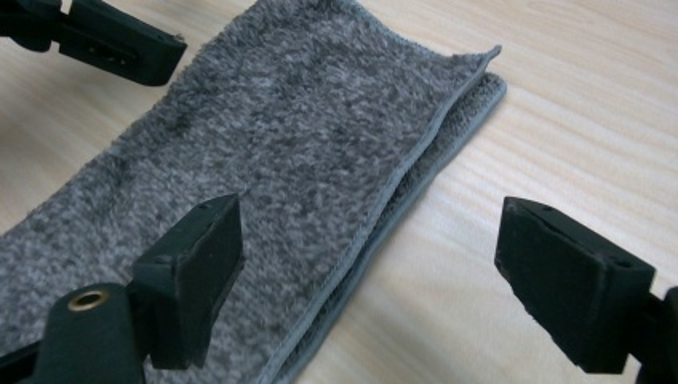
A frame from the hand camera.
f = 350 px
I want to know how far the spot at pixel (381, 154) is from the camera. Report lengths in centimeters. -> ~16.3 centimeters
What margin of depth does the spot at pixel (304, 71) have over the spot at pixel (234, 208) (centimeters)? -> ~9.7 centimeters
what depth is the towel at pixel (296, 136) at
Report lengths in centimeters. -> ~17.1 centimeters
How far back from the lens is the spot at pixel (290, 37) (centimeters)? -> ~19.0 centimeters
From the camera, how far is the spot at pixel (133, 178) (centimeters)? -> ~16.7 centimeters
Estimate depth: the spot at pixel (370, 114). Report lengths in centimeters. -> ~17.2 centimeters
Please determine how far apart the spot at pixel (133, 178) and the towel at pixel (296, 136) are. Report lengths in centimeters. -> ~8.1 centimeters
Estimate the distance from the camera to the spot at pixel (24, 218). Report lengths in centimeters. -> ~16.2 centimeters
